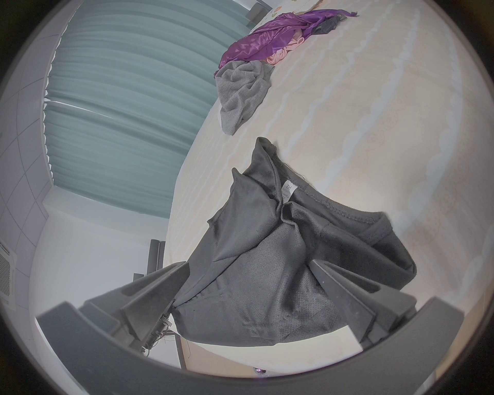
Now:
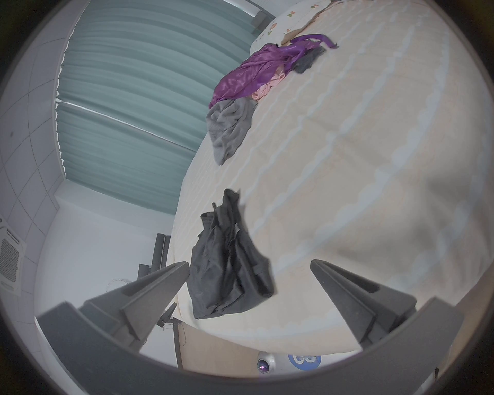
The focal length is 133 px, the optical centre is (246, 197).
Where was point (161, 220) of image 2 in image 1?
[154, 224]
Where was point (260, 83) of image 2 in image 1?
[276, 47]
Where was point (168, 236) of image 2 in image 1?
[163, 242]
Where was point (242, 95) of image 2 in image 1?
[256, 58]
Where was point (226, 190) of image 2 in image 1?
[259, 140]
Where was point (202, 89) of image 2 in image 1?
[195, 82]
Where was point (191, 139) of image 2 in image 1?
[184, 135]
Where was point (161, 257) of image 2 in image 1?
[156, 265]
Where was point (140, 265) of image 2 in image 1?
[135, 275]
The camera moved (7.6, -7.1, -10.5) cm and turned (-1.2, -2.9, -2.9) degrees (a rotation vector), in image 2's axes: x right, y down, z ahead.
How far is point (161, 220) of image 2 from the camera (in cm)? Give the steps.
Match in image 1: (154, 224)
Lens distortion: too large to triangulate
Depth by eye ≈ 235.8 cm
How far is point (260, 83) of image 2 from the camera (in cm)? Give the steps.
Match in image 1: (276, 47)
Lens distortion: too large to triangulate
Depth by eye ≈ 33.9 cm
